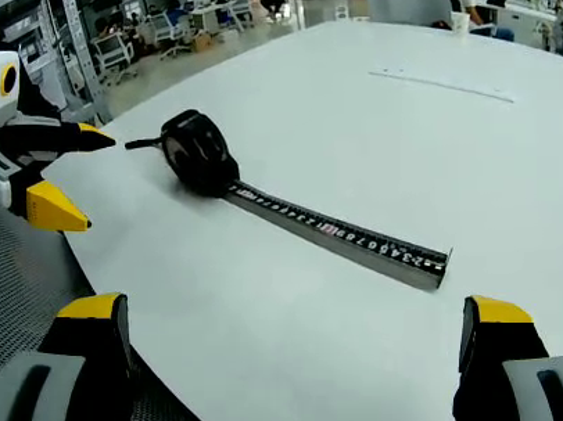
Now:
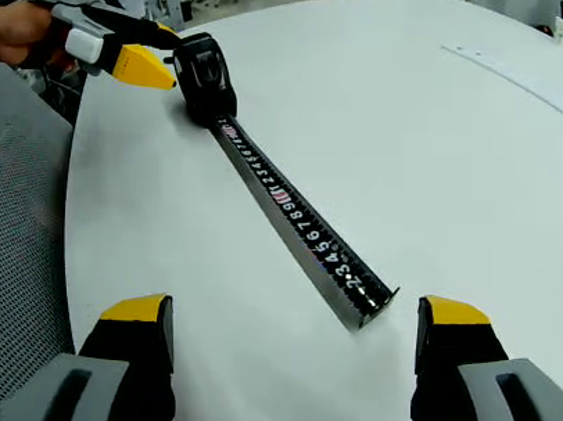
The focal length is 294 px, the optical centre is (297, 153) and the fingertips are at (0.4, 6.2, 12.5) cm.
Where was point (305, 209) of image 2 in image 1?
[354, 230]
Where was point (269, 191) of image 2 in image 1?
[318, 229]
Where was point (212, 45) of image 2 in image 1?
[205, 120]
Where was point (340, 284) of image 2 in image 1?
[412, 265]
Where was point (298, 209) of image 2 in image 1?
[349, 232]
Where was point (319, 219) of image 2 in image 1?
[369, 232]
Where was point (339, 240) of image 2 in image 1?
[393, 240]
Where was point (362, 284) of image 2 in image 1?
[425, 259]
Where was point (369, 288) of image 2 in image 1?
[432, 259]
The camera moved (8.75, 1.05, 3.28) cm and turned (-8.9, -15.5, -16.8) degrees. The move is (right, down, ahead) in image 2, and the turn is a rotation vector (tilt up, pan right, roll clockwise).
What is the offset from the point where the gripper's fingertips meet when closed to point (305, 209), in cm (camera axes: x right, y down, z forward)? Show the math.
Match in image 1: (354, 230)
Lens distortion: small
With the camera's turn undone = (354, 230) rotated by (8.9, 15.5, 16.8) degrees = (418, 213)
Parallax in x = 418 − 305 = 113 px
Pixels from centre = 418 − 297 = 121 px
Depth = (focal length × move right − pixels from centre × move ahead) ÷ parallax = (294 × 8.75 − 121 × 3.28) ÷ 113 = (2572.5 − 396.88) ÷ 113 = 2175.62 ÷ 113 = 19.3 cm
Right of the camera = (x − centre x) × depth ÷ focal length = (305 − 297) × 19.3 ÷ 294 = 0.5 cm
Down from the camera = (y − centre y) × depth ÷ focal length = (209 − 153) × 19.3 ÷ 294 = 3.7 cm
From the fingertips = (right, down, depth) − fingertips = (0.5, 3.7, 19.3) − (0.4, 6.2, 12.5) = (0.1, -2.5, 6.8) cm
Between the fingers? no
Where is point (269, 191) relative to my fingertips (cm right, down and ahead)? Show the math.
Match in image 1: (318, 229)
Lens distortion: small
With the camera's turn undone = (318, 229) rotated by (8.9, 15.5, 16.8) degrees = (381, 199)
Parallax in x = 381 − 269 = 112 px
Pixels from centre = 381 − 297 = 84 px
Depth = (focal length × move right − pixels from centre × move ahead) ÷ parallax = (294 × 8.75 − 84 × 3.28) ÷ 112 = (2572.5 − 275.52) ÷ 112 = 2296.98 ÷ 112 = 20.5 cm
Right of the camera = (x − centre x) × depth ÷ focal length = (269 − 297) × 20.5 ÷ 294 = -2.0 cm
Down from the camera = (y − centre y) × depth ÷ focal length = (191 − 153) × 20.5 ÷ 294 = 2.6 cm
From the fingertips = (right, down, depth) − fingertips = (-2.0, 2.6, 20.5) − (0.4, 6.2, 12.5) = (-2.4, -3.6, 8.0) cm
Between the fingers? no
